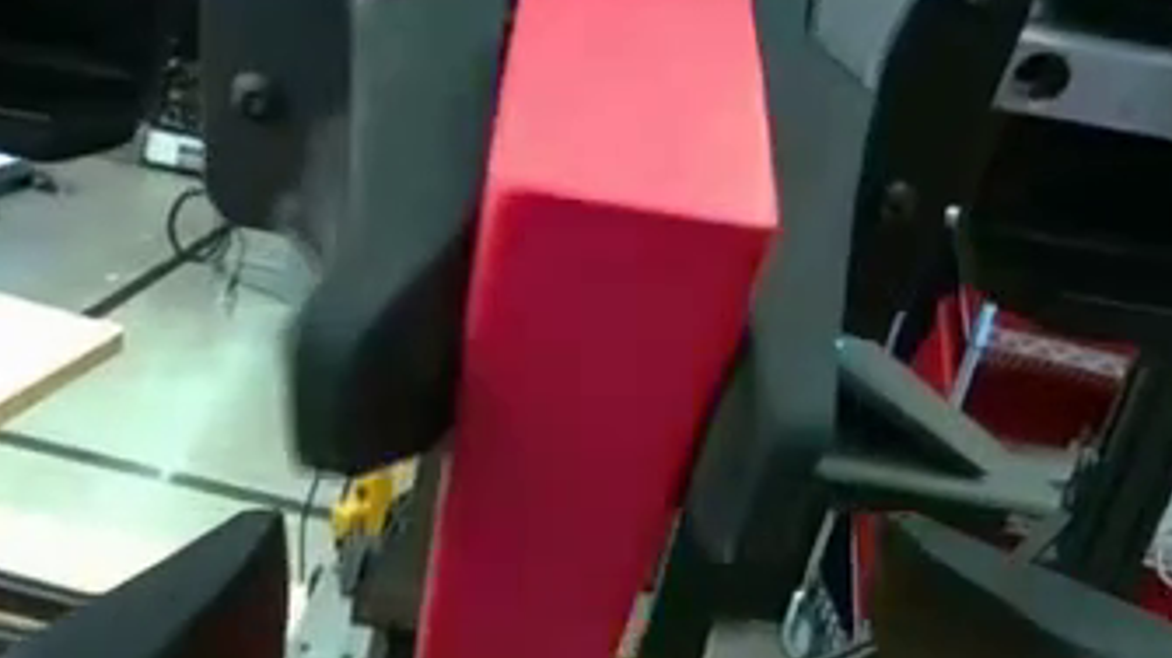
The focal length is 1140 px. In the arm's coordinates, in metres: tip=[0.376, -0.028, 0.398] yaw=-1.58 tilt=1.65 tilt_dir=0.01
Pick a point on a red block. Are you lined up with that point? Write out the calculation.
Red block: at (627, 225)
Spot straight below the gripper: below the image
Offset right in the image ≈ -0.010 m
Offset up in the image ≈ -0.029 m (measured parallel to the ground, though from here the point appears above the landing spot)
Image right, in the arm's axes = (cos(yaw), sin(yaw)) = (cos(-1.58), sin(-1.58)) = (-0.009, -1.000)
Image up, in the arm's axes = (-sin(yaw), cos(yaw)) = (1.000, -0.009)
Move = offset right × image right + offset up × image up = -0.010 × (-0.009, -1.000) + (-0.029) × (1.000, -0.009) = (-0.029, 0.010) m
Target = tip + move = (0.376, -0.028) + (-0.029, 0.010) = (0.347, -0.018) m
Length of the move = √((-0.029)² + 0.010²) = 0.031 m
Lined up (within 0.02 m)? 0.031 ≥ 0.02, so no
